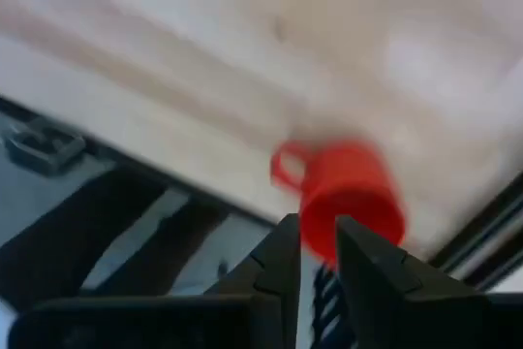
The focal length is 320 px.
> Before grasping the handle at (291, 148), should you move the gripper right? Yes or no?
No
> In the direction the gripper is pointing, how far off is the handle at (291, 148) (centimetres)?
Roughly 21.7 centimeters
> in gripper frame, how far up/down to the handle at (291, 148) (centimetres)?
Down: 3.5 centimeters
